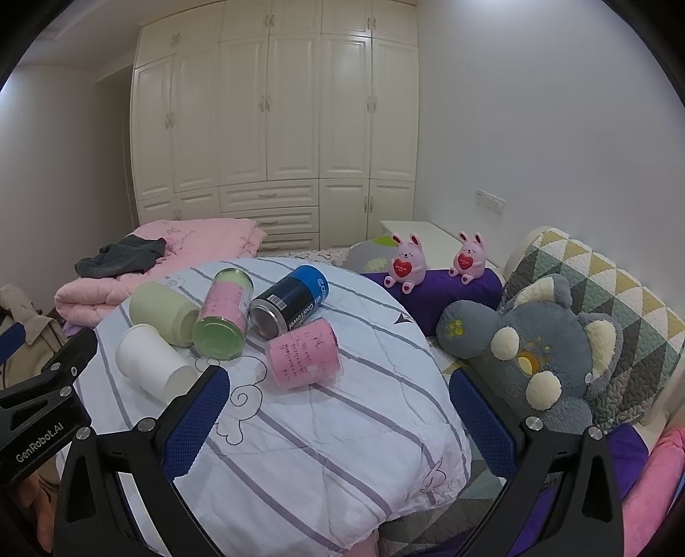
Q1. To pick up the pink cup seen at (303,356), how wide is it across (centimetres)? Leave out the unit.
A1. 6.7

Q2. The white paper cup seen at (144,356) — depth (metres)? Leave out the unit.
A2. 0.208

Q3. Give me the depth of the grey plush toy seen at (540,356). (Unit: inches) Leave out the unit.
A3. 18.5

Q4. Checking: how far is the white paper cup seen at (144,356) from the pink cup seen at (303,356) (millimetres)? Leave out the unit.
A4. 166

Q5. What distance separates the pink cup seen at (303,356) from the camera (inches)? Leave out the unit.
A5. 9.4

